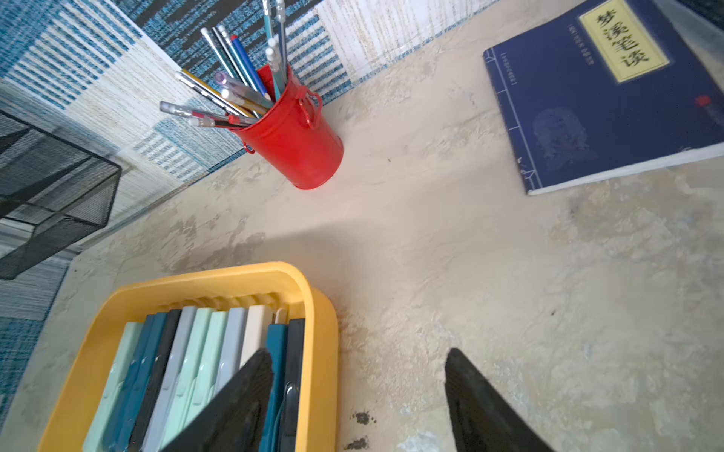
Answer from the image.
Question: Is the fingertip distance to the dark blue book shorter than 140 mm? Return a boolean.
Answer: false

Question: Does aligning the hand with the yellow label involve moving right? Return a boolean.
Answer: true

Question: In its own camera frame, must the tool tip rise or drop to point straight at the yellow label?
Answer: Up in the wrist-cam view.

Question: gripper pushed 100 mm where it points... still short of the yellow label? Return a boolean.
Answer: true

